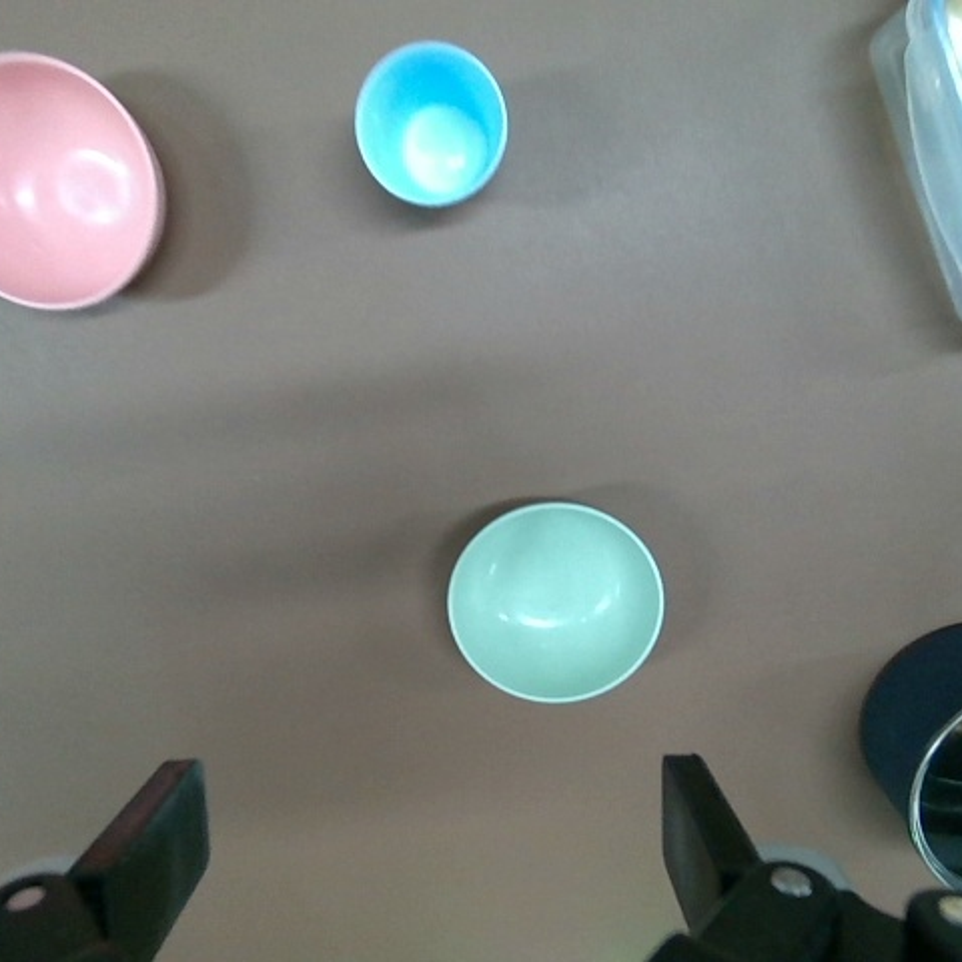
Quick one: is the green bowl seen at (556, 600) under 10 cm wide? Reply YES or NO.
NO

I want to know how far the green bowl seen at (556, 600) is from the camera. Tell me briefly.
Estimated at 53.3 cm.

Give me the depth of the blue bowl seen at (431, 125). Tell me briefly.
About 45.9 cm.

